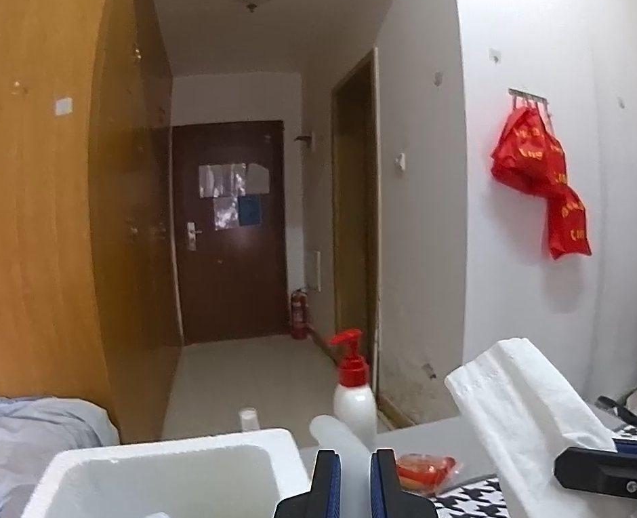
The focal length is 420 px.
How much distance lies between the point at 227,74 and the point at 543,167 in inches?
127.53

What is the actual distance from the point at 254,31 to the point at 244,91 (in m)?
0.929

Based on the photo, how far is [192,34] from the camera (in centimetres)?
275.5

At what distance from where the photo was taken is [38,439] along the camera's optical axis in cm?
95.4

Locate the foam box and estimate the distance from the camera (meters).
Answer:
[161, 472], 0.242 meters

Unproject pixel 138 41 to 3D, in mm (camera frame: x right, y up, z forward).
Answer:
(-946, 1201, 1852)

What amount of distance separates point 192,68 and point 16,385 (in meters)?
3.177

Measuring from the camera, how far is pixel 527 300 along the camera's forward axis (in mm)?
1490

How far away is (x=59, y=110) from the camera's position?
1143mm

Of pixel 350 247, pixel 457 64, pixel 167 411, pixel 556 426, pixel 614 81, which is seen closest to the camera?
pixel 556 426

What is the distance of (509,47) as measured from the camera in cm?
139.8

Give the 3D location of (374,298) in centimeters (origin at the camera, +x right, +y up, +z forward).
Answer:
(31.8, -22.4, 235.5)

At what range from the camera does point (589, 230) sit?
1.554m

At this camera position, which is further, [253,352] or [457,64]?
[253,352]

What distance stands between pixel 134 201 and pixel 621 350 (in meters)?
2.597

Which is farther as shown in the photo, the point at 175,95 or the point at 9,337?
the point at 175,95

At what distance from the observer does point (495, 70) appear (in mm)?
1391

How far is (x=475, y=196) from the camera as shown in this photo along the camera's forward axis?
1.403 metres
